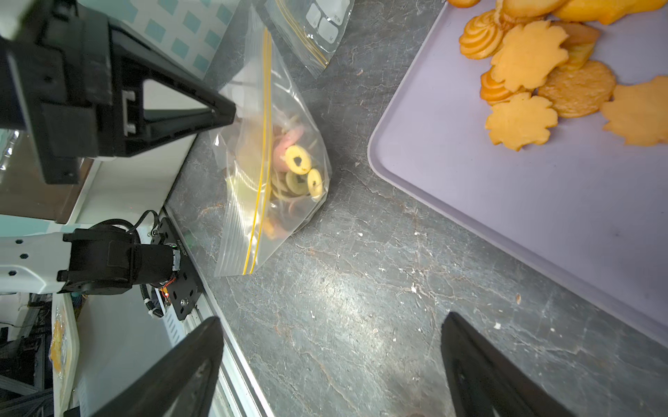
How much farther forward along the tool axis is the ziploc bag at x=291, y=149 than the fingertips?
15.2 cm
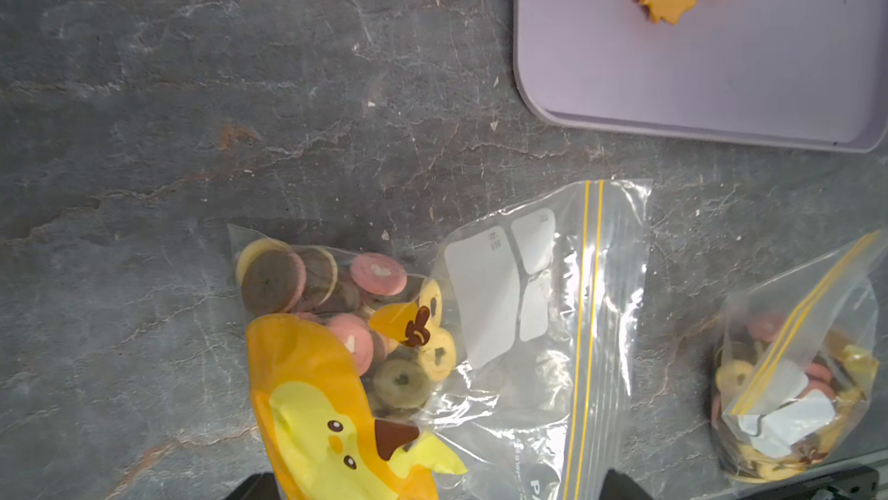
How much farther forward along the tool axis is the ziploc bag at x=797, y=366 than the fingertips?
12.1 cm
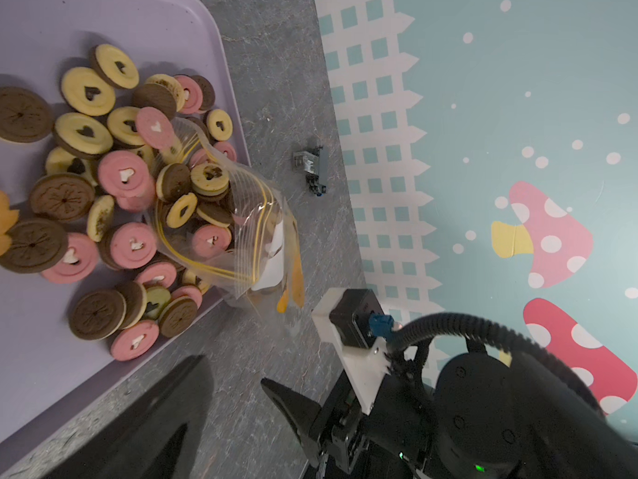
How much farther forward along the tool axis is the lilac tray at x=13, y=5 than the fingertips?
15.5 cm
